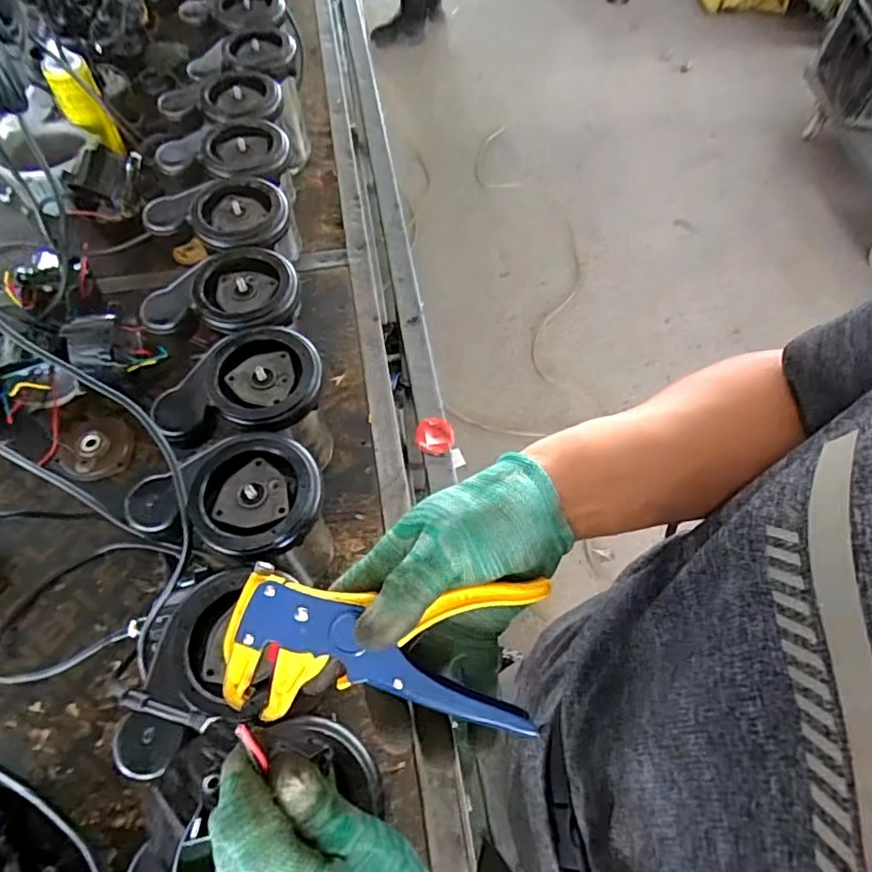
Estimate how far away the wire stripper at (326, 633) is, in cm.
30.8
